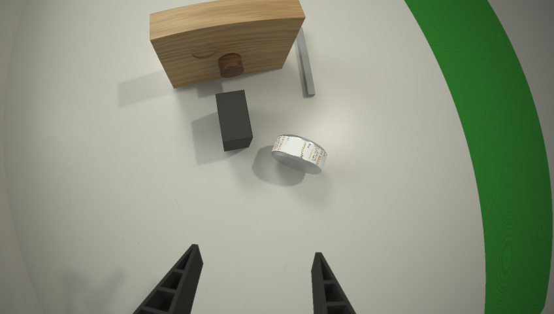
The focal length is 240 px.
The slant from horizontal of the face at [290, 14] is 0 deg.
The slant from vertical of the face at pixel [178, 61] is 0 deg.
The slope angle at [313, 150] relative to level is 13 deg.
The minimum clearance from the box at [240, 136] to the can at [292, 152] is 0.04 m.
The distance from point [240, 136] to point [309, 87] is 0.18 m.
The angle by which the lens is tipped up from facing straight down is 13 deg.
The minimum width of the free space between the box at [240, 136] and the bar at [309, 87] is 0.12 m.
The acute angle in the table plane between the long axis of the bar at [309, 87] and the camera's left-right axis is 83 deg.
